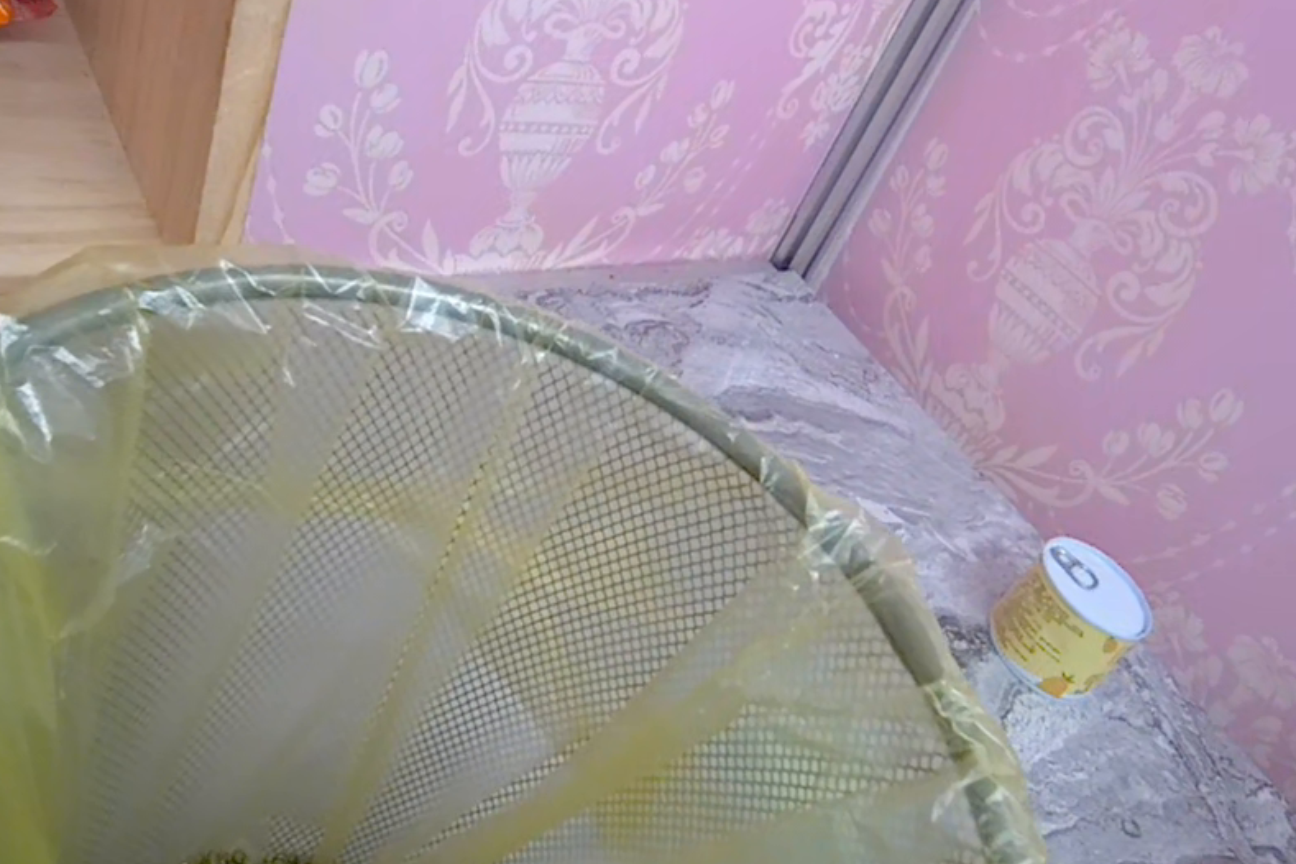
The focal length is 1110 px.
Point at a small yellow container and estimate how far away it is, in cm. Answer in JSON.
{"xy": [1070, 621], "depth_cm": 67.5}
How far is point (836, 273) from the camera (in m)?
1.02
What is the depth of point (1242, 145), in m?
0.75
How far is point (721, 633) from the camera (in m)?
0.29
